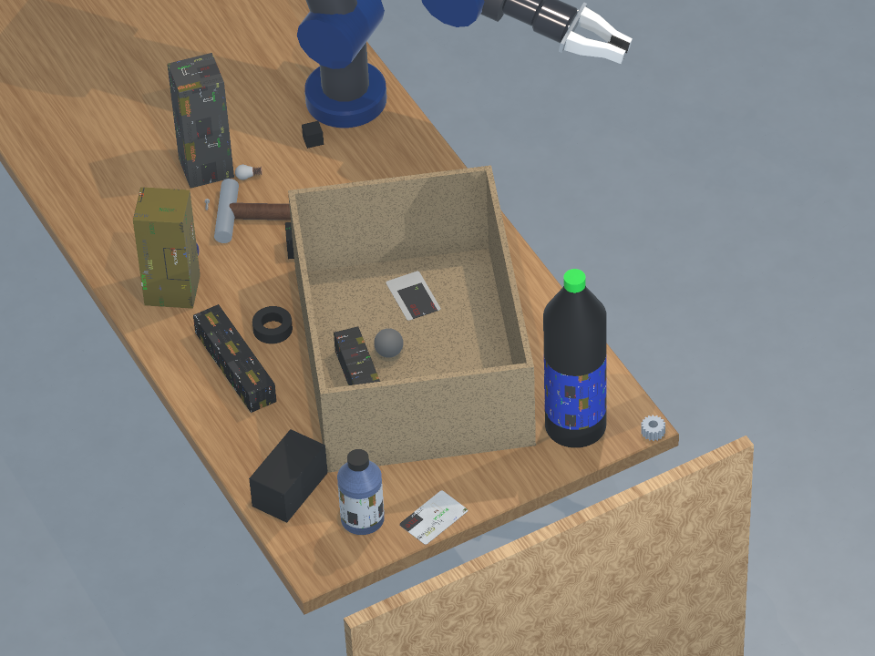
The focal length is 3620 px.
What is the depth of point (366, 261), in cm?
540.9
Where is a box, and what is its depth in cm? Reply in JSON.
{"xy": [200, 119], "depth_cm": 543.7}
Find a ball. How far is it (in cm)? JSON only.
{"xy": [388, 343], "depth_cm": 525.5}
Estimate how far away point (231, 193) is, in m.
5.489
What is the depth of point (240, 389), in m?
5.228
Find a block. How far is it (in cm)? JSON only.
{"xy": [313, 134], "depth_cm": 556.7}
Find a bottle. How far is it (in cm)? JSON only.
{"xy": [575, 363], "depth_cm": 502.8}
